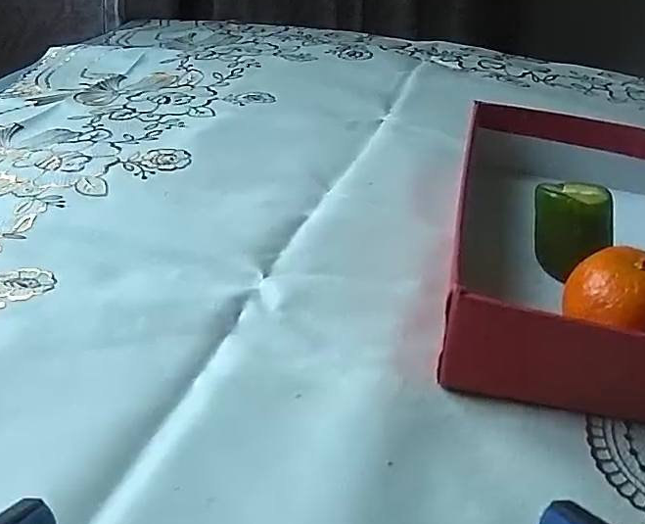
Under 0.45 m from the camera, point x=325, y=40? Nope
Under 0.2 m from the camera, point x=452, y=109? Nope
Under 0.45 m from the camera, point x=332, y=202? Yep
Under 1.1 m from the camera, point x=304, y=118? Yep
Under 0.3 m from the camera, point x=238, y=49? Nope
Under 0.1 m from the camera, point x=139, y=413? Nope
